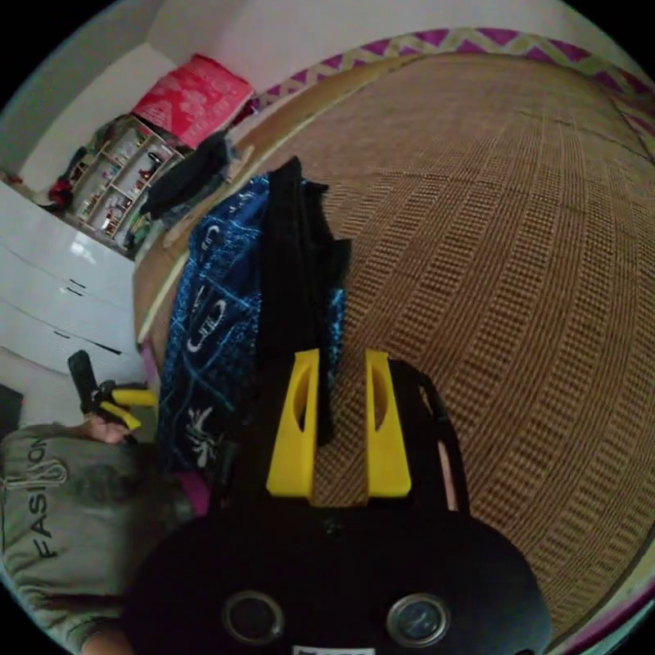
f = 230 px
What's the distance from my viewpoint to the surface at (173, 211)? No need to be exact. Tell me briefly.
Somewhere near 732 millimetres.
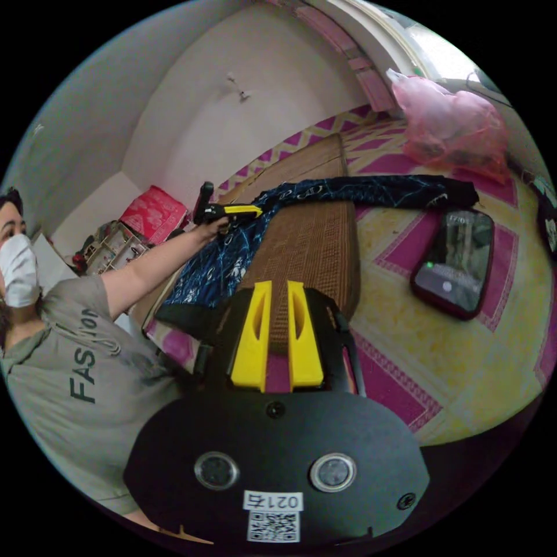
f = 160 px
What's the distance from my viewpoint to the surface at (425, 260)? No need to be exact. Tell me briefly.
Somewhere near 188 millimetres.
